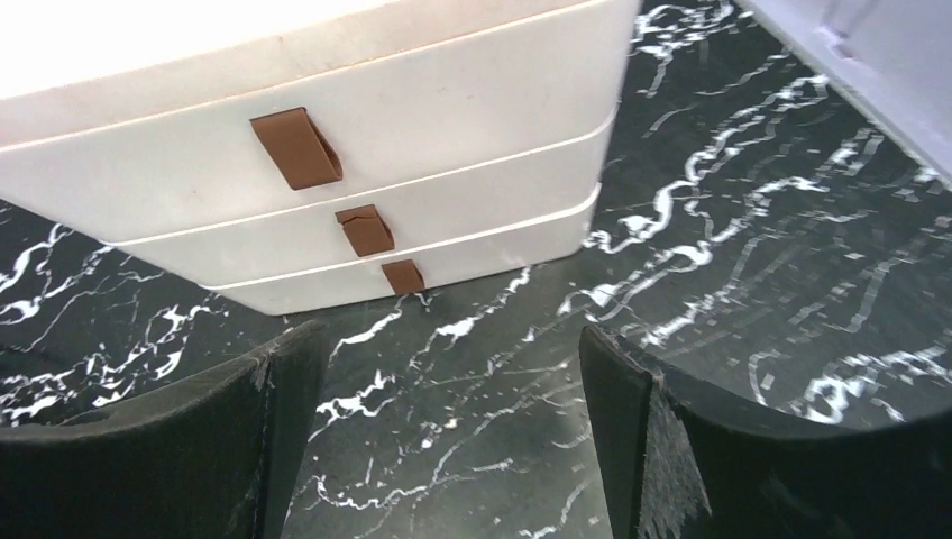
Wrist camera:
Q: Work out how far left or right the top drawer located at 477,98 is from the claw. Give it in m.
A: 0.009 metres right
Q: The brown knob located at 302,154, relative to the gripper: left side or right side?
A: left
Q: After going 0.04 metres forward, am I still short of the brown knob located at 302,154?
A: yes
Q: How far forward of the tool tip is the top drawer located at 477,98, along the tool axis? Give it in m.
A: approx. 0.081 metres
